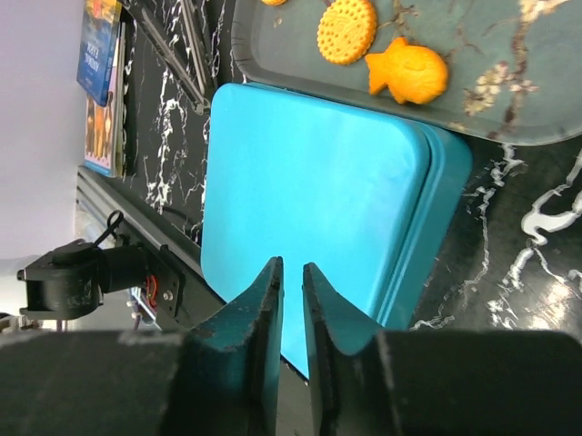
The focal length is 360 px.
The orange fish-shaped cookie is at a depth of 22.4 centimeters.
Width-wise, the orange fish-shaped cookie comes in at 3.6 centimeters.
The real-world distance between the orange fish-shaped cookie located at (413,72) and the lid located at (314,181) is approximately 9.3 centimeters.
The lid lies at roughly 22.6 centimeters from the camera.
